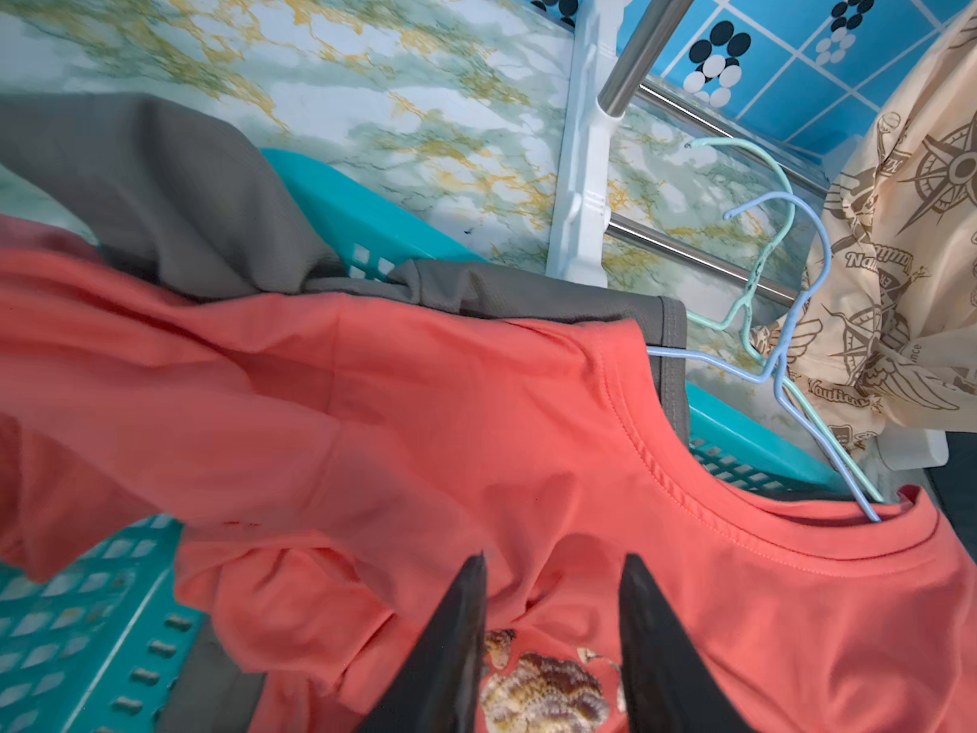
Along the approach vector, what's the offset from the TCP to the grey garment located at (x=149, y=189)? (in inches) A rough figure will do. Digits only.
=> 2
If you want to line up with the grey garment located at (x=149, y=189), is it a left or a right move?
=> left
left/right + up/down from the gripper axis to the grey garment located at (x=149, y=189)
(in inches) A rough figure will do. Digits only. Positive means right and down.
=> [-4, -3]
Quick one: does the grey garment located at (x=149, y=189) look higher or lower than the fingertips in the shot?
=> higher
